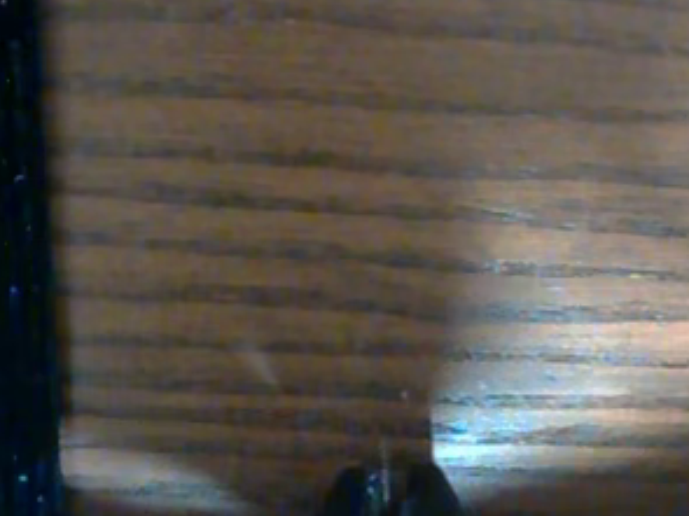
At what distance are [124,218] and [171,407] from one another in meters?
0.024

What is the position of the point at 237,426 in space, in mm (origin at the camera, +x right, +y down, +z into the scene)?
(-13, 20, 94)

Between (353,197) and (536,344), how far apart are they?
2.9 cm

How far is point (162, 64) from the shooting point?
8.0cm

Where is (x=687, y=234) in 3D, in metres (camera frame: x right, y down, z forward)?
(0.041, -0.003, 0.089)

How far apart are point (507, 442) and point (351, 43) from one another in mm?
53

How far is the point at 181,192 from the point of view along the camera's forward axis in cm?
8.4

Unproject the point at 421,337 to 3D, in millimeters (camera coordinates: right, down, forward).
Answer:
(9, 9, 91)

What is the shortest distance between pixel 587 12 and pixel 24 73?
0.193ft

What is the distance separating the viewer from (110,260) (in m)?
0.086

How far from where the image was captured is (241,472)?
9.6 centimetres

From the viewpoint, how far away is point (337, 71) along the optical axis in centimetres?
8.1

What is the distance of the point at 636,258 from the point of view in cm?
9.0

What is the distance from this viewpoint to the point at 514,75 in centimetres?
8.2

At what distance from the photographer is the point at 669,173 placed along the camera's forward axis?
86 mm

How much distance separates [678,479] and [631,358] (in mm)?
20

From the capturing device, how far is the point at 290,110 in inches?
3.22

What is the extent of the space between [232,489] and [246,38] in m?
0.055
